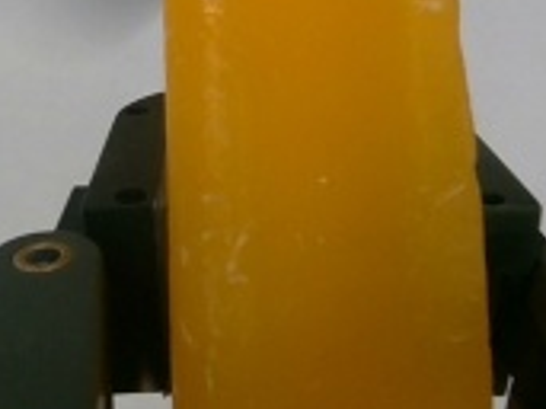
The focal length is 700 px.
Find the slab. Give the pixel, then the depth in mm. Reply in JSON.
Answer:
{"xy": [320, 170], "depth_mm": 74}

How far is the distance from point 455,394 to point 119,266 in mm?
40

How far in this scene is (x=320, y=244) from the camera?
73mm

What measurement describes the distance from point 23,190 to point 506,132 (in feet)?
0.578

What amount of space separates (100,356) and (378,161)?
3.5cm

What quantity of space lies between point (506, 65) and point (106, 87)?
15.4 cm

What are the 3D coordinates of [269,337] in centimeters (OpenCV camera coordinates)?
(0.0, 1.3, 7.2)

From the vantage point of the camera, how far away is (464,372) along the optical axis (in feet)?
0.240

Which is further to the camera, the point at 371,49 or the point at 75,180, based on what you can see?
the point at 75,180

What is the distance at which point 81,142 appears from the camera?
23.7 cm

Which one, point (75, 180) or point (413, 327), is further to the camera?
point (75, 180)

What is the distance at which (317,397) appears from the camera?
0.072 meters

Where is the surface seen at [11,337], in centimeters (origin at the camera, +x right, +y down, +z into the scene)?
(-2.4, 1.2, 6.4)

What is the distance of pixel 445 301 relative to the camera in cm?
7.4

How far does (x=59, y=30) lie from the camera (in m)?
0.249

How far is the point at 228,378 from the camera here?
7.1 cm

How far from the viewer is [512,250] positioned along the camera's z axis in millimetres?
84
